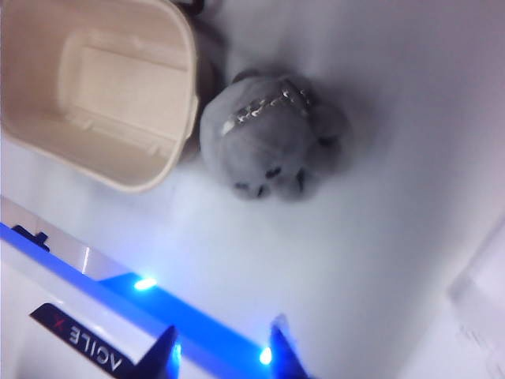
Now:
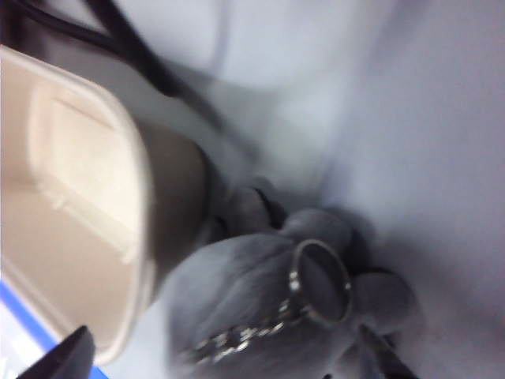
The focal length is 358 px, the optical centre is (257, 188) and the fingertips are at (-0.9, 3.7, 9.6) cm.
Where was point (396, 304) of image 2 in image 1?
[336, 118]
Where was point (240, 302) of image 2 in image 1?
[256, 92]
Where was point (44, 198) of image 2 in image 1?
[71, 124]
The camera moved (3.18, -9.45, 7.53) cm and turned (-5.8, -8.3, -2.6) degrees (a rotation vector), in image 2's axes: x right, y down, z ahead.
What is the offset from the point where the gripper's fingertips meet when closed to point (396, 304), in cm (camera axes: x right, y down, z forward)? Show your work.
Match in image 1: (336, 118)
Lens distortion: small
Without the rotation = (336, 118) rotated by (5.8, 8.3, 2.6) degrees = (400, 80)
Disparity in y = 80 − 304 = -224 px
Pixels from centre = 80 − 188 = -108 px
Depth = (focal length × move down − pixels from centre × move ahead) ÷ disparity = (358 × (-9.45) − (-108) × 7.53) ÷ (-224) = (-3383.1 − (-813.24)) ÷ (-224) = -2569.86 ÷ (-224) = 11.5 cm
Right of the camera = (x − centre x) × depth ÷ focal length = (396 − 257) × 11.5 ÷ 358 = 4.5 cm
Down from the camera = (y − centre y) × depth ÷ focal length = (304 − 188) × 11.5 ÷ 358 = 3.7 cm
Offset = (right, down, depth) − fingertips = (4.5, 3.7, 11.5) − (-0.9, 3.7, 9.6) = (5.4, 0.0, 1.9) cm
If I closed now, would that point be between the fingertips? no
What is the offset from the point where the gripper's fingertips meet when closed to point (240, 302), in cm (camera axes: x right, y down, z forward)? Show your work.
Match in image 1: (256, 92)
Lens distortion: small
Without the rotation = (256, 92) rotated by (5.8, 8.3, 2.6) degrees = (315, 52)
Disparity in y = 52 − 302 = -250 px
Pixels from centre = 52 − 188 = -136 px
Depth = (focal length × move down − pixels from centre × move ahead) ÷ disparity = (358 × (-9.45) − (-136) × 7.53) ÷ (-250) = (-3383.1 − (-1024.08)) ÷ (-250) = -2359.02 ÷ (-250) = 9.4 cm
Right of the camera = (x − centre x) × depth ÷ focal length = (240 − 257) × 9.4 ÷ 358 = -0.4 cm
Down from the camera = (y − centre y) × depth ÷ focal length = (302 − 188) × 9.4 ÷ 358 = 3.0 cm
Offset = (right, down, depth) − fingertips = (-0.4, 3.0, 9.4) − (-0.9, 3.7, 9.6) = (0.5, -0.7, -0.2) cm
If I closed now, would that point be between the fingertips? yes
